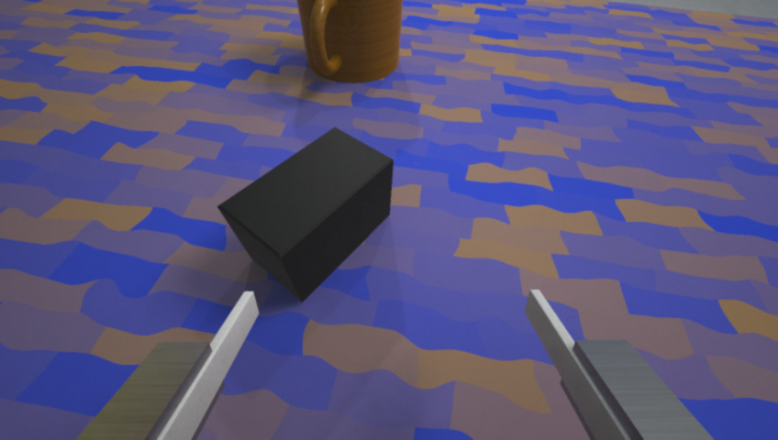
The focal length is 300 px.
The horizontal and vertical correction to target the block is 3 centimeters to the left and 2 centimeters up.
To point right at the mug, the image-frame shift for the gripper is up.
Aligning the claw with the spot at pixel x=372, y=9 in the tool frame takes 1 centimeter to the left and 11 centimeters up.
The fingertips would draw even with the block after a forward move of 3 centimeters.
